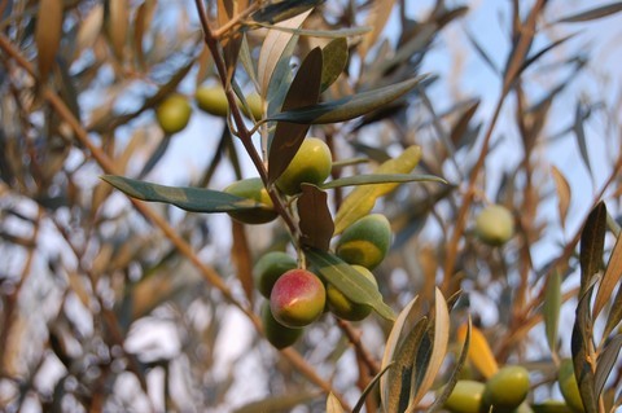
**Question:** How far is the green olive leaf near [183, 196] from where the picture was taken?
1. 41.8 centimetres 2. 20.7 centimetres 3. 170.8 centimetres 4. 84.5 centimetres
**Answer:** 1

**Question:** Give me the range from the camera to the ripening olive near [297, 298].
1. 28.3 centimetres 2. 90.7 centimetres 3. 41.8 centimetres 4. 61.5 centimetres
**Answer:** 3

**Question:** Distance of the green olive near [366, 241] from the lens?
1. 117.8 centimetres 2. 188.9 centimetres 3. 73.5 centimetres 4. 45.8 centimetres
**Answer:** 4

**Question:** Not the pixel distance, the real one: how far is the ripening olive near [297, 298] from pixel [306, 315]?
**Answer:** 0.7 centimetres.

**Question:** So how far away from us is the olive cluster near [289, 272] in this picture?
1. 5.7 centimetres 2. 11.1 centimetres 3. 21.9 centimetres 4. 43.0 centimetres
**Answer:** 4

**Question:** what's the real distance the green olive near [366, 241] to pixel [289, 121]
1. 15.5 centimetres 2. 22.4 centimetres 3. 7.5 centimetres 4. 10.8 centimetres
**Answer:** 3

